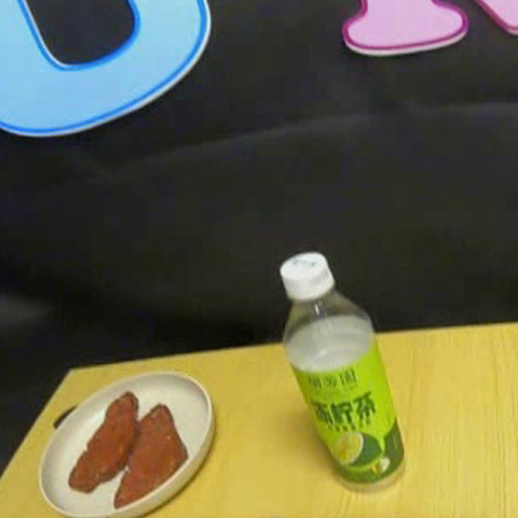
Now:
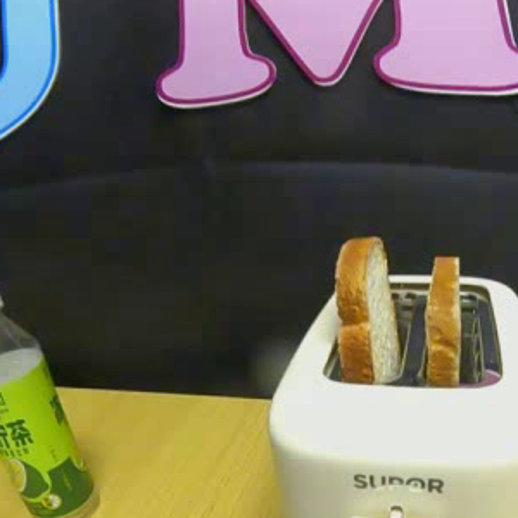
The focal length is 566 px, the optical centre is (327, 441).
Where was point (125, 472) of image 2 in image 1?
[410, 420]
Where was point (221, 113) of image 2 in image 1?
[416, 59]
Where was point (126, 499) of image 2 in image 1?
[431, 446]
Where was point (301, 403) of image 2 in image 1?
out of view
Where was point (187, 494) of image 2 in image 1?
[494, 429]
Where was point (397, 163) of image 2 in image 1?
out of view
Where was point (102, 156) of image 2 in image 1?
[286, 107]
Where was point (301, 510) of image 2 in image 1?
out of view
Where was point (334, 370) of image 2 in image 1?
out of view
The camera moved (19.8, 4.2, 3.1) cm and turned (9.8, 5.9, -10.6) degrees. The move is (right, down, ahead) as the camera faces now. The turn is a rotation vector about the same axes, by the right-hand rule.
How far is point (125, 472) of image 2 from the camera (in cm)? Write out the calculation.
Match in image 1: (410, 420)
Lens distortion: too large to triangulate
Estimated depth ≈ 47.5 cm
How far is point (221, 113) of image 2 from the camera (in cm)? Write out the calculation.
Match in image 1: (416, 59)
Lens distortion: too large to triangulate
Estimated depth ≈ 43.4 cm
